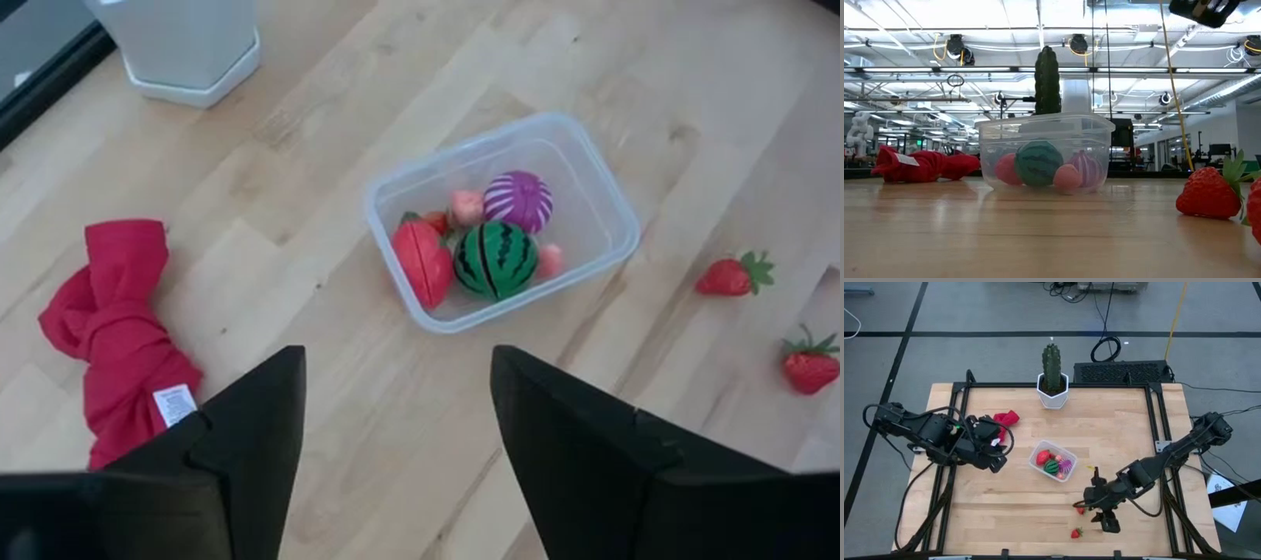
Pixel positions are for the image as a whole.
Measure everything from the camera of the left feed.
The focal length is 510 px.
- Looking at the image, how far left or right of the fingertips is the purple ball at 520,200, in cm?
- The off-center distance of the purple ball at 520,200 from the gripper centerline is 11.7 cm right.
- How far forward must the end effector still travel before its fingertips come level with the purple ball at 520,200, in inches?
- Measured along the approach axis, the fingertips are short of the purple ball at 520,200 by 11.7 in.
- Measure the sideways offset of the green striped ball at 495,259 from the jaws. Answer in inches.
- The off-center distance of the green striped ball at 495,259 from the gripper centerline is 3.5 in right.
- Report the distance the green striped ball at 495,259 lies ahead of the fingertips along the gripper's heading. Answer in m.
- Only counting the approach direction, the green striped ball at 495,259 is forward of the fingertip plane by 0.252 m.
